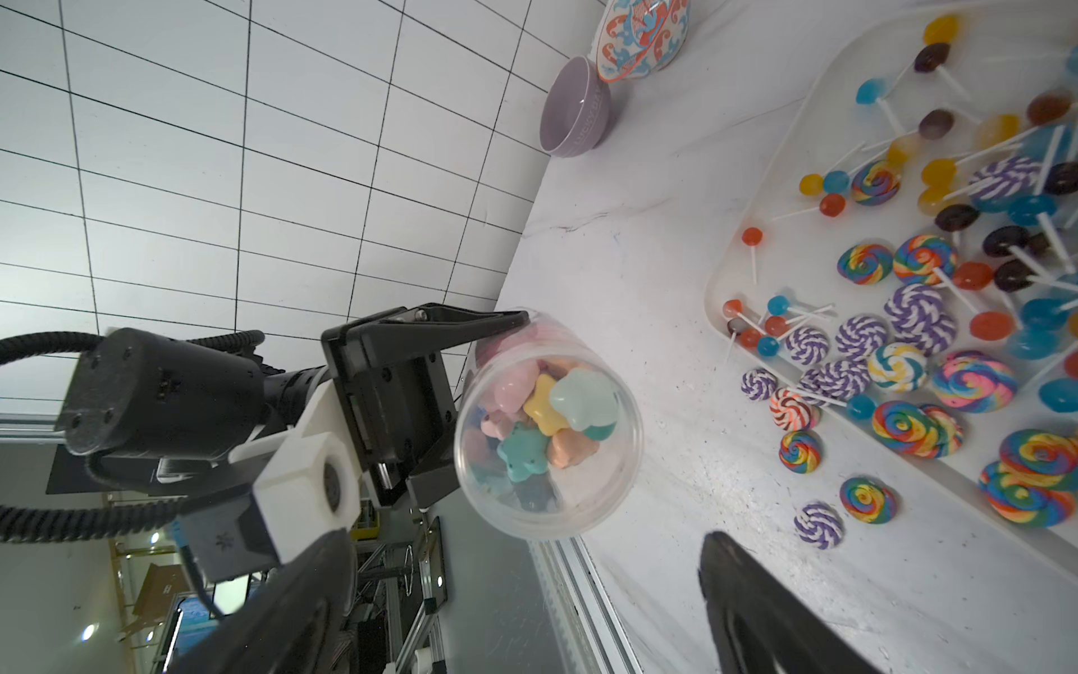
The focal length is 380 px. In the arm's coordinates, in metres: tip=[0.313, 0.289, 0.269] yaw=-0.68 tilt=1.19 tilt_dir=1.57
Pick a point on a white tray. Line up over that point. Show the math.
White tray: pixel (877, 54)
Spot straight below the gripper: (887, 516)
Offset right in the image ≈ 0.066 m, after correcting for the viewing angle (in raw pixels, the point is left of the landing spot)
Offset up in the image ≈ 0.272 m
Image right, in the arm's axes = (cos(yaw), sin(yaw)) = (cos(-0.68), sin(-0.68)) = (0.778, -0.629)
Image up, in the arm's axes = (-sin(yaw), cos(yaw)) = (0.629, 0.778)
Move = offset right × image right + offset up × image up = 0.066 × (0.778, -0.629) + 0.272 × (0.629, 0.778) = (0.222, 0.170) m
Goal = tip + move = (0.313, 0.289) + (0.222, 0.170) = (0.535, 0.459) m
Distance to move = √(0.222² + 0.170²) = 0.280 m
Lined up before the move (within 0.02 m)? 0.280 ≥ 0.02, so no
